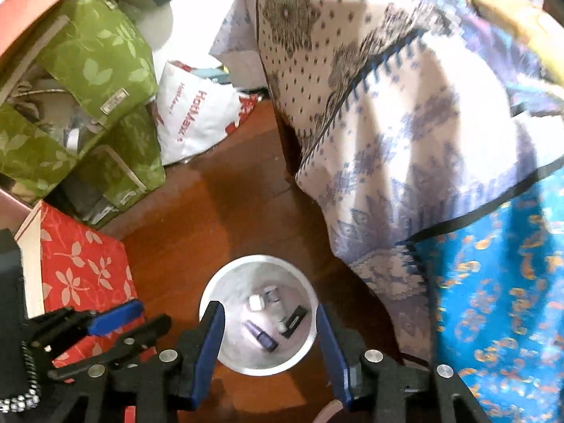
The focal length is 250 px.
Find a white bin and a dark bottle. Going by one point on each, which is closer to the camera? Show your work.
White bin: pixel (218, 288), depth ≈ 40.0 cm
Dark bottle: pixel (260, 336), depth ≈ 49.6 cm
Compare the depths: 40.0 < 49.6
Closer: white bin
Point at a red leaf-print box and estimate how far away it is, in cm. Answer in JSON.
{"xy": [82, 264], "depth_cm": 44.2}
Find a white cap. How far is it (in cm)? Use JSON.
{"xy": [257, 301], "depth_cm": 51.1}
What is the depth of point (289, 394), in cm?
48.4
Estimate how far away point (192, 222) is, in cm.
65.1
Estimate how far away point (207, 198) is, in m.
0.665
